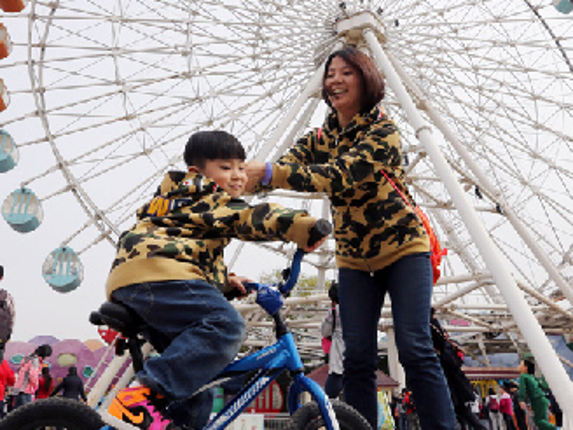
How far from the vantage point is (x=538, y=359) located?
859 cm

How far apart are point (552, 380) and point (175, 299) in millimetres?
7946

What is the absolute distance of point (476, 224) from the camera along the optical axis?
31.9ft

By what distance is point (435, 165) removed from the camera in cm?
1028

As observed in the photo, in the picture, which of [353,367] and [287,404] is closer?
[287,404]

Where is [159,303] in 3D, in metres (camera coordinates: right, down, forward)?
(-0.37, 0.25, 1.82)

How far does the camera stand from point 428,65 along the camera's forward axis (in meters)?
13.4

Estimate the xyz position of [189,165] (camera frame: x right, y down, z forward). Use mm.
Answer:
(-330, -170, 2125)

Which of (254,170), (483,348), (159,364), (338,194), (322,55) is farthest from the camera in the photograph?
(483,348)

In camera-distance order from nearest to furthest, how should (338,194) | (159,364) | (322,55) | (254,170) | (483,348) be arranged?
(159,364)
(254,170)
(338,194)
(322,55)
(483,348)

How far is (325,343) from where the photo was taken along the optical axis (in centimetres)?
688

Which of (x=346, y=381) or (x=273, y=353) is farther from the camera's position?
(x=346, y=381)

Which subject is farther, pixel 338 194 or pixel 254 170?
pixel 338 194

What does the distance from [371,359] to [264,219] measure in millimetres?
1088

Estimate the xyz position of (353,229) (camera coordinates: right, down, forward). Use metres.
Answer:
(0.28, 0.06, 2.63)

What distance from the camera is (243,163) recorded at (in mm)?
2148

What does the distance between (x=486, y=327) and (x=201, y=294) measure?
16695 millimetres

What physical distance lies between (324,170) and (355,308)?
672 millimetres

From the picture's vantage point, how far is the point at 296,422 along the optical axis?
1.90 metres

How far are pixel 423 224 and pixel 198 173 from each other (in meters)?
1.07

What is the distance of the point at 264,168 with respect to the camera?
223 cm

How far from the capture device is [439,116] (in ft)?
41.2

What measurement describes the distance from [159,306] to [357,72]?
140cm
